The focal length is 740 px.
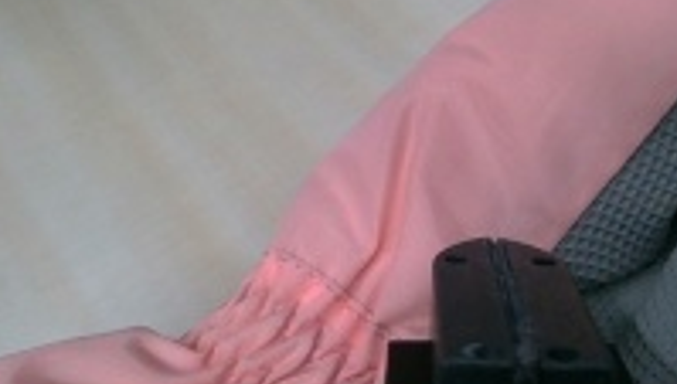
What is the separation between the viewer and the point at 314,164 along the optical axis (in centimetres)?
16.2

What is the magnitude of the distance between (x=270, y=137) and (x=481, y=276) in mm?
86

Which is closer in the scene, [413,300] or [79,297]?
[413,300]

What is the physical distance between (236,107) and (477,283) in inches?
3.86

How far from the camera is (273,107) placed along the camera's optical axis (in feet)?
0.568

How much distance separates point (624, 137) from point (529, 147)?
16 millimetres

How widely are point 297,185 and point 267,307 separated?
0.113 ft

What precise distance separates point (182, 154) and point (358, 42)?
4.8cm

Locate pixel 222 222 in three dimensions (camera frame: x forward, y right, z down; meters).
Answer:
(0.163, -0.024, 0.007)

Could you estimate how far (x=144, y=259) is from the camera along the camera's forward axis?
0.535 feet

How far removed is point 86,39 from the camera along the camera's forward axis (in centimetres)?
19.8

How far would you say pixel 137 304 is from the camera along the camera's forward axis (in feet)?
0.521

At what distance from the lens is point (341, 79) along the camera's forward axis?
0.565 feet

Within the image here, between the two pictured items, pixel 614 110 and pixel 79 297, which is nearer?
pixel 614 110

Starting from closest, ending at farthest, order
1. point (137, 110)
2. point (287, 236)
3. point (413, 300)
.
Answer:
point (413, 300) < point (287, 236) < point (137, 110)

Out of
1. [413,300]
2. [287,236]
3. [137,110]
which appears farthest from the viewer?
[137,110]

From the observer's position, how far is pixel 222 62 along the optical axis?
183 mm

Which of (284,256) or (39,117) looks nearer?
(284,256)

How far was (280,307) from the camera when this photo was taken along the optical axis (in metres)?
0.134

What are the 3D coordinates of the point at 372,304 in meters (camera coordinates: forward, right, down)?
(0.126, 0.006, 0.019)

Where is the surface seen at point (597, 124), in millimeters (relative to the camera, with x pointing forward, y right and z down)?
(126, 45, -12)

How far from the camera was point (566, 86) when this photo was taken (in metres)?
0.138

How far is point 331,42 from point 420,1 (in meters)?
0.023
